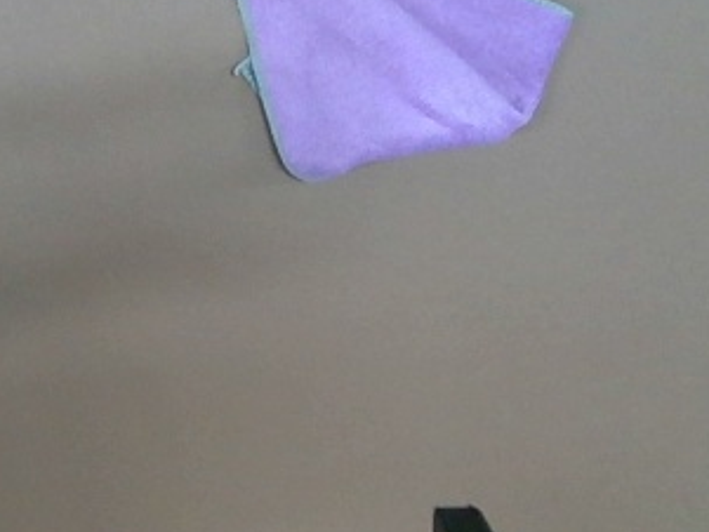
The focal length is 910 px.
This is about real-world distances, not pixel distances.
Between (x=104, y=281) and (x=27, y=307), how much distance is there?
5.6 cm

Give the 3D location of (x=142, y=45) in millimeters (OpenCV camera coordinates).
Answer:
(-130, -135, 541)

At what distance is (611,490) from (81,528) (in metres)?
0.375

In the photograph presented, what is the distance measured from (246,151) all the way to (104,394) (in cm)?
19.5

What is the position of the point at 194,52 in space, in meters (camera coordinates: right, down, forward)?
(-0.099, -0.131, 0.547)

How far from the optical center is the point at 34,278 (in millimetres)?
582

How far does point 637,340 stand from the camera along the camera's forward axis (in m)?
0.643

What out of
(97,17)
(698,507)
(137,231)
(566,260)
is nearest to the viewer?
(97,17)

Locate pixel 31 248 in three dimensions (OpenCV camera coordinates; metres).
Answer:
(-0.211, -0.011, 0.575)

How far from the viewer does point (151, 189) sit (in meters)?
0.572

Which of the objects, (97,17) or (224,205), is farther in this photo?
(224,205)

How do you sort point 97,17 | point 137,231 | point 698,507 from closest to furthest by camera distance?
point 97,17 → point 137,231 → point 698,507

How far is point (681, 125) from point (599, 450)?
230mm

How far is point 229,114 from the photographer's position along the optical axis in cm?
56.2

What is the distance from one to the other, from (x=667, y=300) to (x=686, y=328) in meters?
0.025

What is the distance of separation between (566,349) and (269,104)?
0.260m

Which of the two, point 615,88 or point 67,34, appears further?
point 615,88

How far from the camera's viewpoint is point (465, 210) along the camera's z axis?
0.600m

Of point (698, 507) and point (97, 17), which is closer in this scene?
point (97, 17)

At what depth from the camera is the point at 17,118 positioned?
546mm

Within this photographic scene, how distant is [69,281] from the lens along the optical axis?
1.921ft

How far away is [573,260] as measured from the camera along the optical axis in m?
0.619

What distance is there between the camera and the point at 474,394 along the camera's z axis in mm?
644
